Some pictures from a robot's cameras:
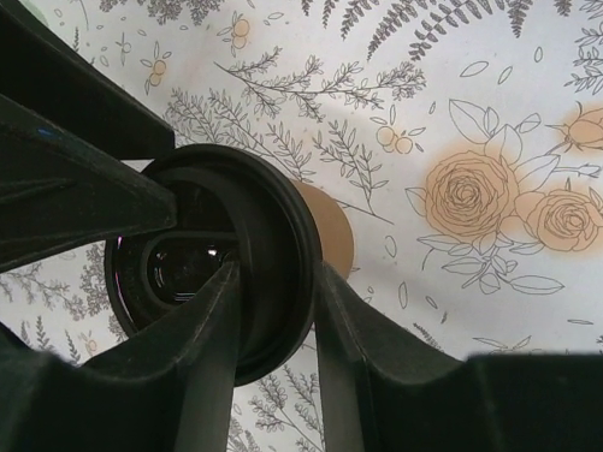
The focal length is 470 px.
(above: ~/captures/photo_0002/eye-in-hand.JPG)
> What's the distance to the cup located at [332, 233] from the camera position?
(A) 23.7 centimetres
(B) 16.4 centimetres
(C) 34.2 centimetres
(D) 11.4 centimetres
A
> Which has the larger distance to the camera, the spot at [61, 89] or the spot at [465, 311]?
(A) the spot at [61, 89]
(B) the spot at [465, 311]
B
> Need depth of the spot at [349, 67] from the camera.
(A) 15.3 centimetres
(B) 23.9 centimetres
B
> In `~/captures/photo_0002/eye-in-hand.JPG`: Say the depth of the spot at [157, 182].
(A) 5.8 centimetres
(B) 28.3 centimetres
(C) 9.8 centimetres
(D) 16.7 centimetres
D
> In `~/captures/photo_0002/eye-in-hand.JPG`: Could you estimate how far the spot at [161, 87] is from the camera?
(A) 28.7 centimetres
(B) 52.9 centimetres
A
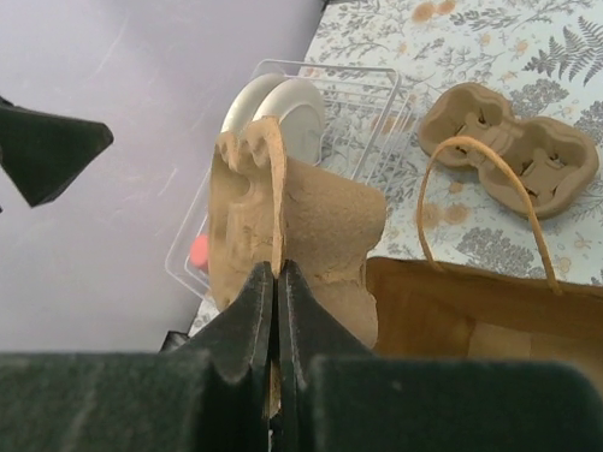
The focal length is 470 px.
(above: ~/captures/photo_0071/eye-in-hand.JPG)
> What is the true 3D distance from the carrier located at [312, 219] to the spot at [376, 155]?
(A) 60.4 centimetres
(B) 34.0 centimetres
A
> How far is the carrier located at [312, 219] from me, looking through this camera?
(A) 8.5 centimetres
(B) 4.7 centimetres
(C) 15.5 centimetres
C
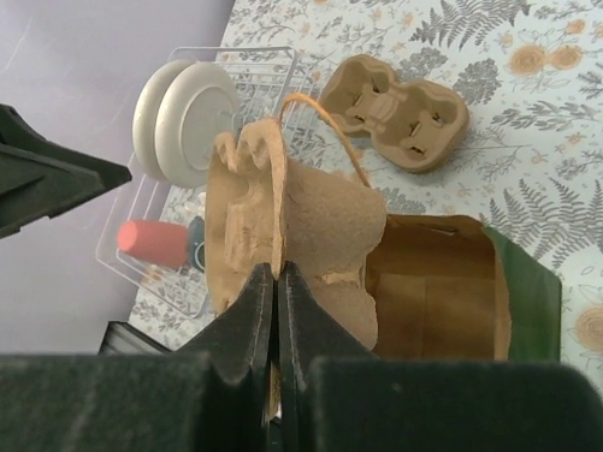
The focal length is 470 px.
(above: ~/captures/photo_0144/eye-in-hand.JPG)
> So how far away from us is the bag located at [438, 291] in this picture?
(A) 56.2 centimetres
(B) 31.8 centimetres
A
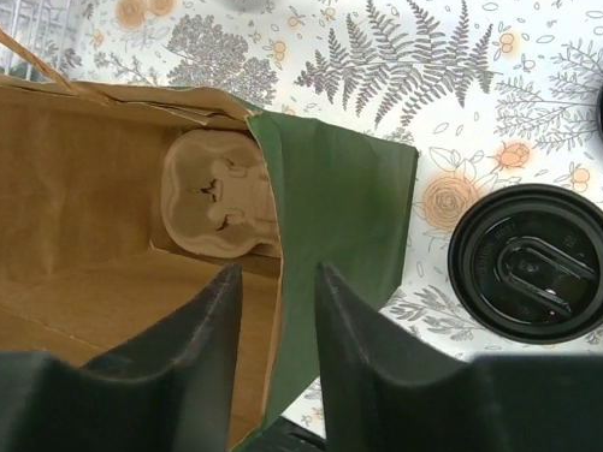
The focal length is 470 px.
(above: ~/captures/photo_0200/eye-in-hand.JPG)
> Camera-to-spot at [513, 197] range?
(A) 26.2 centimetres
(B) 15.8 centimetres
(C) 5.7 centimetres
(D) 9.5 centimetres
A
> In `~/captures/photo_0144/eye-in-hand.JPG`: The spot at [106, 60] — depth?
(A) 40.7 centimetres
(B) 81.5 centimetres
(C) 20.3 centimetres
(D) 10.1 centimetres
B
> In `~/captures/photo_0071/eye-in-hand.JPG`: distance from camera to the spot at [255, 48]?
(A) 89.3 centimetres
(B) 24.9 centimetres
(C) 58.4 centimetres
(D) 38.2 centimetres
A
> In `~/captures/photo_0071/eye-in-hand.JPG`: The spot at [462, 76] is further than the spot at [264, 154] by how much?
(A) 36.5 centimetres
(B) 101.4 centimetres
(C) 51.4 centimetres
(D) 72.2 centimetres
C
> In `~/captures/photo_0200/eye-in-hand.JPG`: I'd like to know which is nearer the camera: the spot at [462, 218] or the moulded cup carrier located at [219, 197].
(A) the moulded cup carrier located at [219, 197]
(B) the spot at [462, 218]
B
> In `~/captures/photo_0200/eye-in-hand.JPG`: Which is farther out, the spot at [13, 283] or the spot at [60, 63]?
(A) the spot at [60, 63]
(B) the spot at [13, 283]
A
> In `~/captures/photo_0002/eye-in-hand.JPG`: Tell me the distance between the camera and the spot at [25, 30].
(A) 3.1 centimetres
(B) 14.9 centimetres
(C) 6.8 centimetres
B
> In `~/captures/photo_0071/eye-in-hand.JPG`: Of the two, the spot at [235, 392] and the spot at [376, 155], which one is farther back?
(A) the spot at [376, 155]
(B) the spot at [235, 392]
A
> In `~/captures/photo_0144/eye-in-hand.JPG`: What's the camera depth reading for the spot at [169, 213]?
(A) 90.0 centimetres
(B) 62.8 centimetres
A
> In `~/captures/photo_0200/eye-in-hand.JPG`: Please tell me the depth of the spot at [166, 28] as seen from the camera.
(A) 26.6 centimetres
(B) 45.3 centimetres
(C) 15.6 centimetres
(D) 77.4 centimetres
B
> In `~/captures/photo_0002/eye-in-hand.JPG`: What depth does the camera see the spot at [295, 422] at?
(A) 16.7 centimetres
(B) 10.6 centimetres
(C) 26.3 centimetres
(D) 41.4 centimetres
C
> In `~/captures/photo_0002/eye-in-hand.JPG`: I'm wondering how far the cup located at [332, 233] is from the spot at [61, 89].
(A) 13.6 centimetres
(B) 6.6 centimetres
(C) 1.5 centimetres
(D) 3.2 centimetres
A
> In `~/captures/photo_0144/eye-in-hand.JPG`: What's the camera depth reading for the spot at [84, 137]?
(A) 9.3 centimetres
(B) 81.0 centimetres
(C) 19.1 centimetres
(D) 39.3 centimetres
B
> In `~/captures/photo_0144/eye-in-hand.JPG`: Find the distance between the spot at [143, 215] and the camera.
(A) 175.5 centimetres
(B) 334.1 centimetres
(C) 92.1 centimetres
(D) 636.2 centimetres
C
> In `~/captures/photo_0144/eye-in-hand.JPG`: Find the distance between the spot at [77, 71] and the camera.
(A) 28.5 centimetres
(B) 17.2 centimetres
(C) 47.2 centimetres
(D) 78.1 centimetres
D
